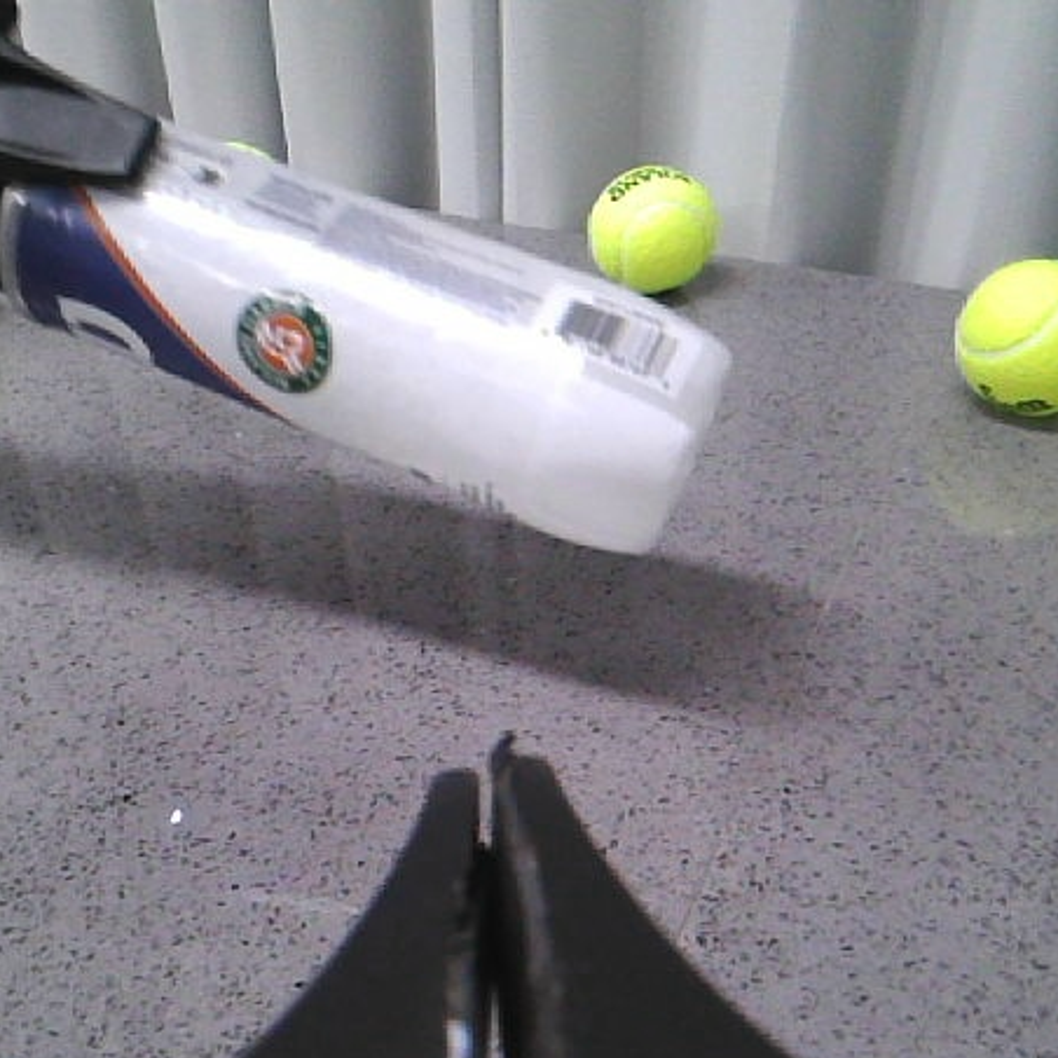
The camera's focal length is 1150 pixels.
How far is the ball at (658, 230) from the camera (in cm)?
61.6
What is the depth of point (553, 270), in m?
0.326
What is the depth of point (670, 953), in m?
0.079
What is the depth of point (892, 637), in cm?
39.8
